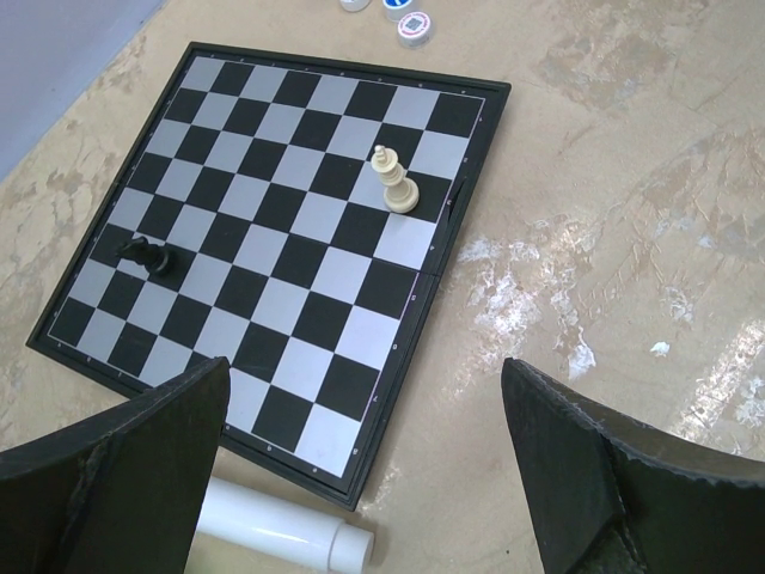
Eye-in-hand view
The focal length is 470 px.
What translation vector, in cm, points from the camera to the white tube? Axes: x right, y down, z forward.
(-9.0, 14.1, 28.8)
